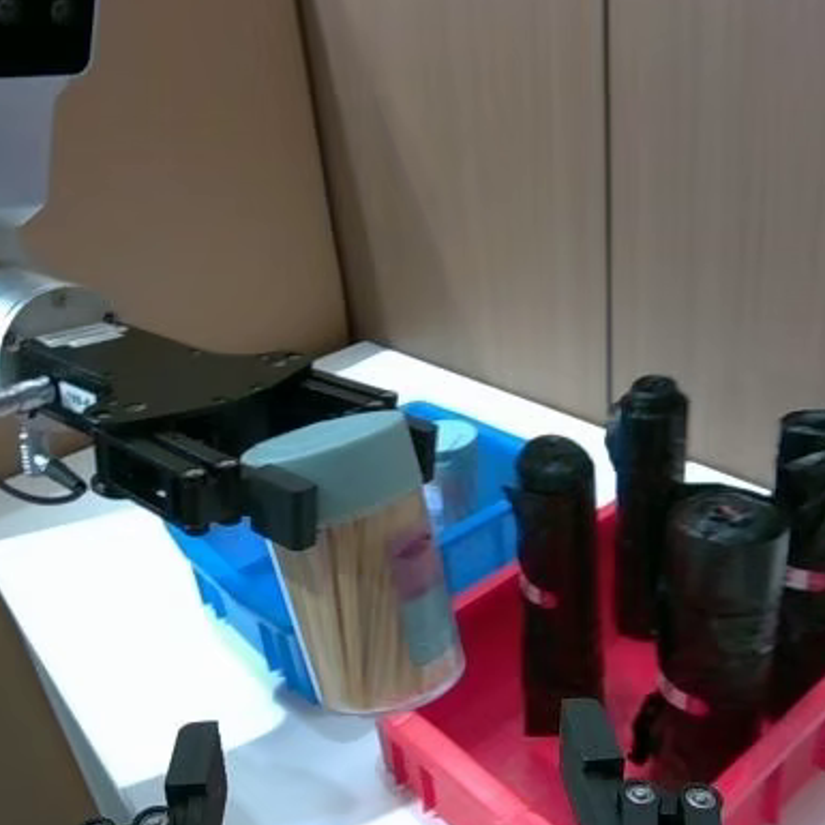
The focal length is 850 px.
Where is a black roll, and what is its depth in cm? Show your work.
Position in the image: (553, 498)
Edges: (520, 586), (595, 583)
Size in the image = sqrt((595 - 520)^2 + (586 - 583)^2) = 75 px
Actual size ≈ 3.7 cm
Distance from the camera = focal length * actual size / size in the image = 850 * 3.7 / 75 = 41.9 cm
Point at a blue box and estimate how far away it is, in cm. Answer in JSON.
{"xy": [258, 601], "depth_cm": 48.7}
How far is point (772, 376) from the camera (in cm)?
60.2
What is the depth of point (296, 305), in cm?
98.2
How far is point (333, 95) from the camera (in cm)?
89.0
